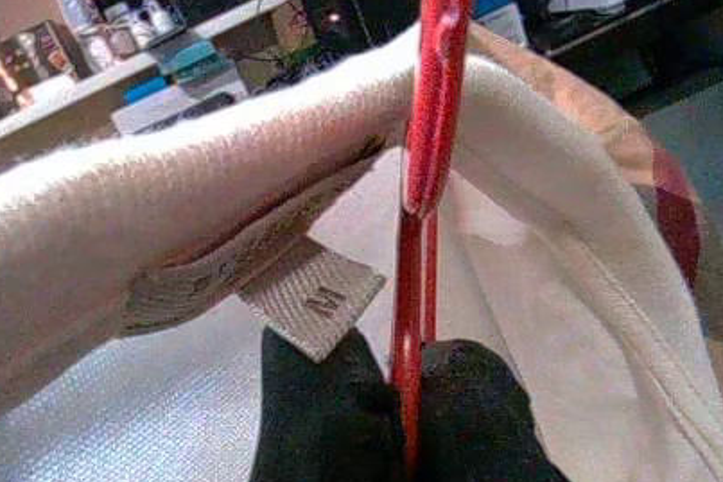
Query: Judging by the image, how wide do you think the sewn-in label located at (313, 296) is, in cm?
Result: I'd put it at 1.1 cm.
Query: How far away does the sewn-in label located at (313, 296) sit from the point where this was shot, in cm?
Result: Estimated at 7.9 cm.
